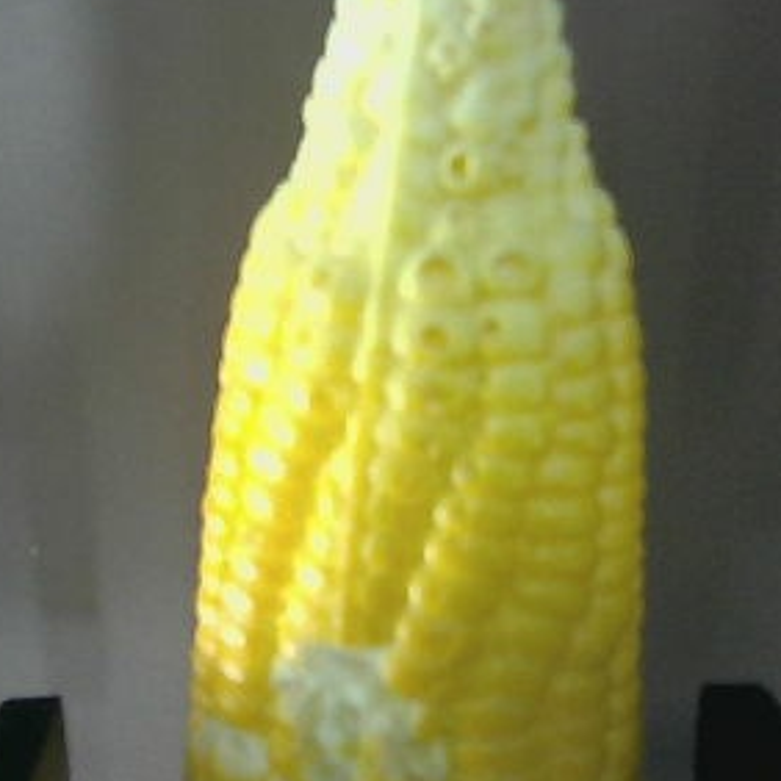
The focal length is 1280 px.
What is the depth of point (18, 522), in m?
0.162
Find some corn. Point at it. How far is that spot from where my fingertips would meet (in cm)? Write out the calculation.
Where the fingertips would meet: at (375, 742), depth ≈ 16.0 cm
Corn: at (414, 707), depth ≈ 11.6 cm
Ahead = object depth - fingertip depth = 11.6 - 16.0 = -4.4 cm
Right of the fingertips ≈ 0.0 cm
Down from the fingertips ≈ -1.9 cm
Total distance = √(ahead² + right² + down²) = √((-4.4)² + 0.0² + (-1.9)²) = 4.8 cm
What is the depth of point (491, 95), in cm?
11.2
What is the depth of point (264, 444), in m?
0.120
